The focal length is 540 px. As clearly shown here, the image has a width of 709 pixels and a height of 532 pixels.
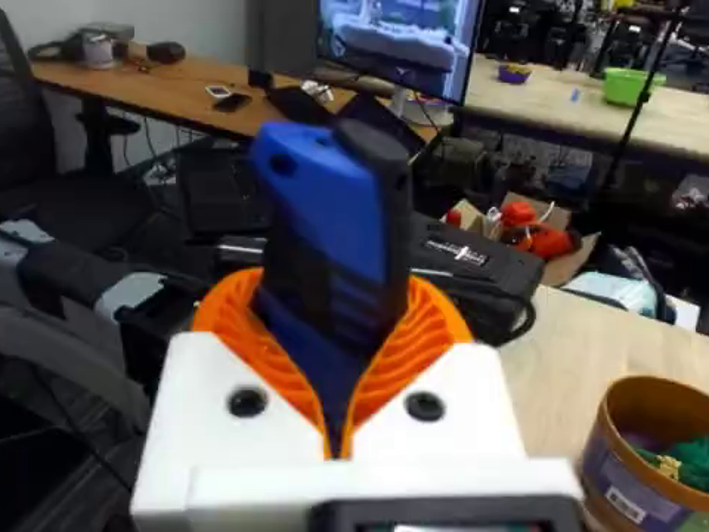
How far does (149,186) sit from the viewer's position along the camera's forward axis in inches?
100.58

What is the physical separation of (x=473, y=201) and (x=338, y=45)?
1.213m

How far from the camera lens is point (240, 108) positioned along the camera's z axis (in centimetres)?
161.4

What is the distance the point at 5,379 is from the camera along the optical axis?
4.927 ft

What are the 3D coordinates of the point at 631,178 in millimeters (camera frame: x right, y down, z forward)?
(1273, -407, 2582)

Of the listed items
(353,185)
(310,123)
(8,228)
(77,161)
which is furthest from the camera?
(77,161)

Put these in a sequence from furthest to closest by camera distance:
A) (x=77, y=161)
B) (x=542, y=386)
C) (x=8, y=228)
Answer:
(x=77, y=161)
(x=542, y=386)
(x=8, y=228)

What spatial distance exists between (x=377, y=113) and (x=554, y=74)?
6.409 feet

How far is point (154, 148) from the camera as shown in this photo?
273.6 centimetres

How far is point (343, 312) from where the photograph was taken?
16.9cm

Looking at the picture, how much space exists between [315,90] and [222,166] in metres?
0.820

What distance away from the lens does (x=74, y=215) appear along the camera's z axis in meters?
1.558

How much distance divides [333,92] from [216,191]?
987 millimetres

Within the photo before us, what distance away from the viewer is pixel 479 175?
2.860m

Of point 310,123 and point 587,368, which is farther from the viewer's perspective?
point 310,123

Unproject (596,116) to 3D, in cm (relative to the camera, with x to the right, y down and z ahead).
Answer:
(93.0, -58.1, 215.0)

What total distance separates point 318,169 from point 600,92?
2.640 metres

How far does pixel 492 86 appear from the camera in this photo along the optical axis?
7.636 feet

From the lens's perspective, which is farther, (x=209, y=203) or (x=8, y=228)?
(x=209, y=203)

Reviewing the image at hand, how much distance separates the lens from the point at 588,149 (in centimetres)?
203.6

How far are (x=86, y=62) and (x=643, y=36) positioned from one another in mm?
2310

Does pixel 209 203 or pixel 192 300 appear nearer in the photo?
pixel 192 300

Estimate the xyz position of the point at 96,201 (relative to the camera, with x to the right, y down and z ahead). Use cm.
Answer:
(-80.2, -20.0, 163.1)
